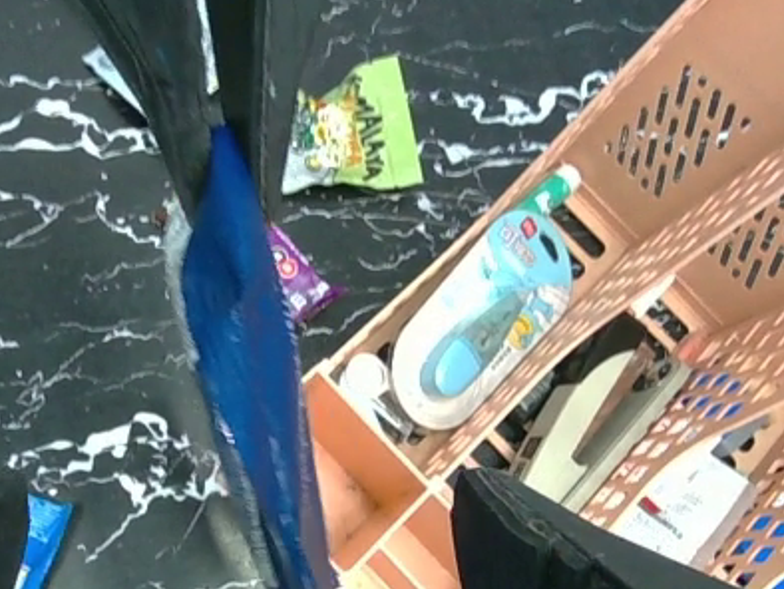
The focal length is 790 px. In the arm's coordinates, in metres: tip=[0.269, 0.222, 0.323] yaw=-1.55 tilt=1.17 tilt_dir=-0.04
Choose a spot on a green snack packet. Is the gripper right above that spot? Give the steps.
Green snack packet: at (351, 132)
Where the gripper would land: (241, 481)
Gap right in the image ≈ 0.102 m
Gap up in the image ≈ 0.279 m
Image right, in the arm's axes = (cos(yaw), sin(yaw)) = (cos(-1.55), sin(-1.55)) = (0.021, -1.000)
Image up, in the arm's axes = (-sin(yaw), cos(yaw)) = (1.000, 0.021)
Move = gap right × image right + gap up × image up = 0.102 × (0.021, -1.000) + 0.279 × (1.000, 0.021) = (0.281, -0.096) m
Goal = tip + move = (0.269, 0.222) + (0.281, -0.096) = (0.550, 0.126) m
Length of the move = √(0.281² + (-0.096)²) = 0.297 m
Lined up (within 0.02 m)? 0.297 ≥ 0.02, so no
